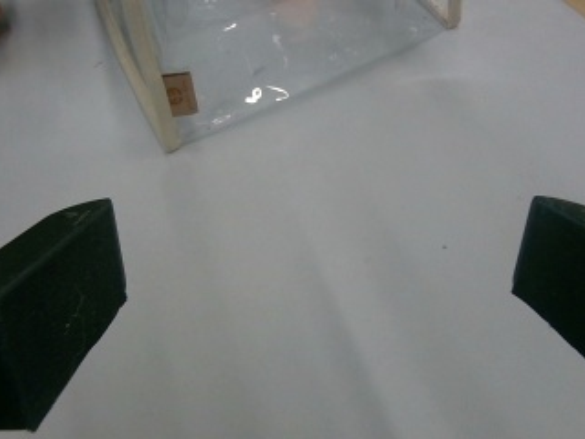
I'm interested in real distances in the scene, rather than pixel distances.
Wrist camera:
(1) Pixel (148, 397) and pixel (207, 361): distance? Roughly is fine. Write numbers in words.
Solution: four centimetres
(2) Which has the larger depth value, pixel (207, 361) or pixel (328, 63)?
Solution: pixel (328, 63)
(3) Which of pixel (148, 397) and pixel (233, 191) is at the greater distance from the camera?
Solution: pixel (233, 191)
